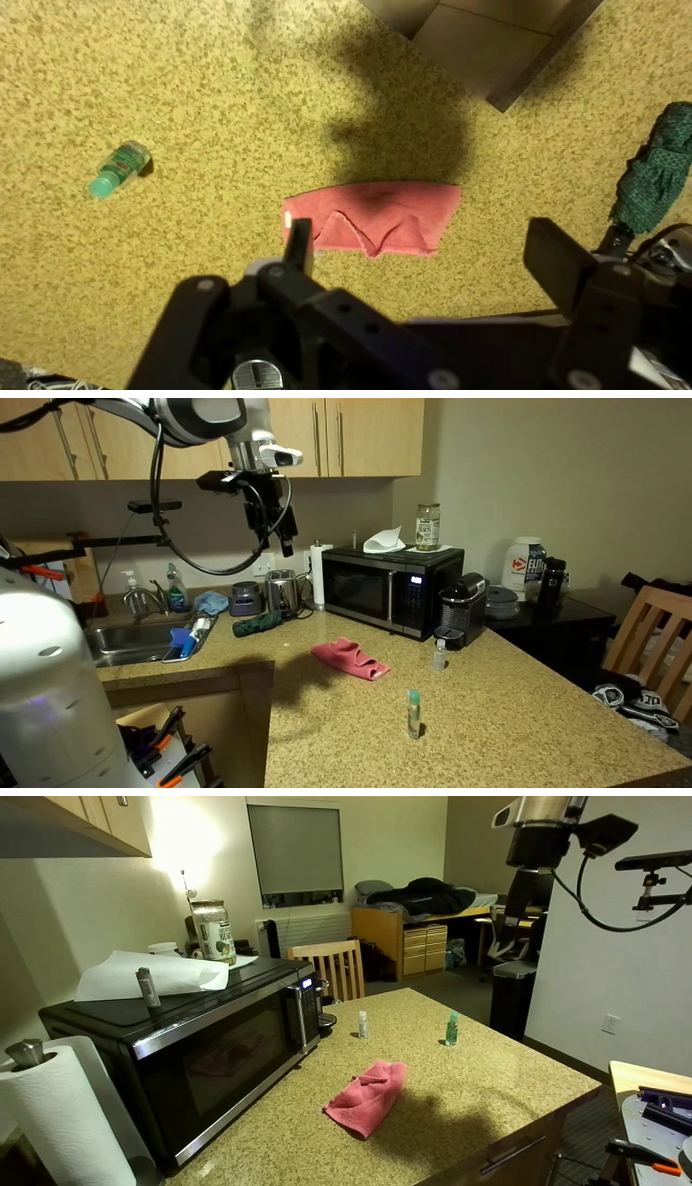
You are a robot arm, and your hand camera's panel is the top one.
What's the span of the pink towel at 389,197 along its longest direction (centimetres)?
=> 26.3
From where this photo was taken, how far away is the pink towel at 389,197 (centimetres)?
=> 61.6
